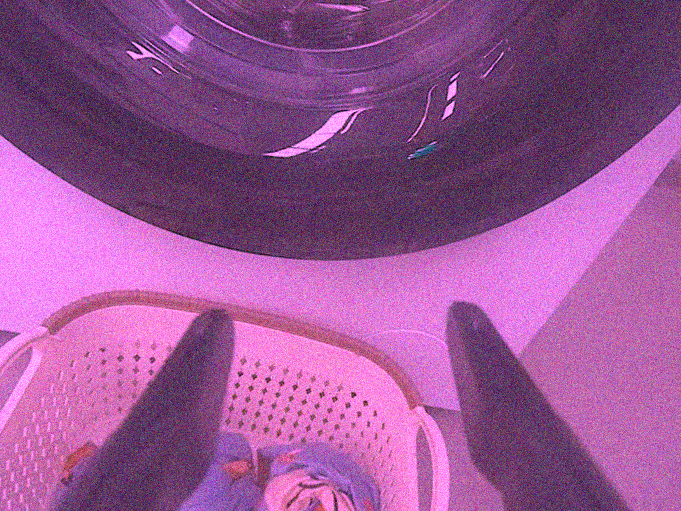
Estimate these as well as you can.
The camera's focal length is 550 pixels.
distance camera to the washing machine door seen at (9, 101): 32cm
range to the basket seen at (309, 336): 46cm
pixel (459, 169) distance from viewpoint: 34cm
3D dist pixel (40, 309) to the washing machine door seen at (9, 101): 22cm
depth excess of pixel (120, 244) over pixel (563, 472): 37cm
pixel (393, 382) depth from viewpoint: 45cm
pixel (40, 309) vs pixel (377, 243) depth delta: 11cm
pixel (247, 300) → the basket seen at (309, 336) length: 6cm
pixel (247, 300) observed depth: 47cm
